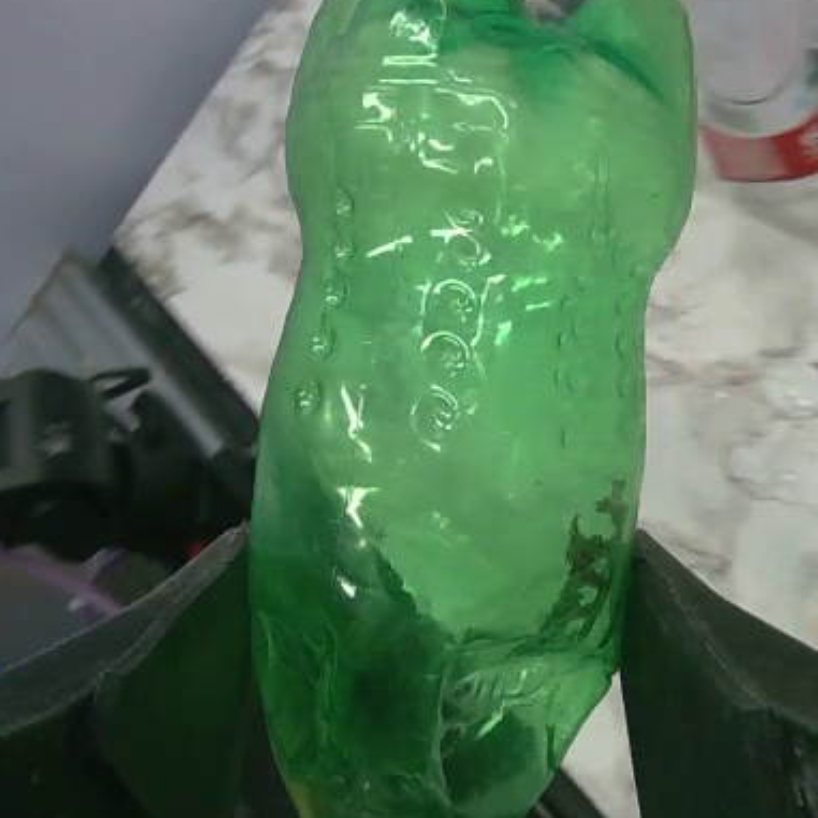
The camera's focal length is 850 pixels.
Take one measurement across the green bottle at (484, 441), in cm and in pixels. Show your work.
True span ≈ 5.1 cm
Edge pixels: (263, 422), (642, 455)
Span in the image = √((642 − 263)² + (455 − 422)²) = 380 px
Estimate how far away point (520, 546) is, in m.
0.104
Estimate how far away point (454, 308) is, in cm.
10.3
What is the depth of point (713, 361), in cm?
38.8
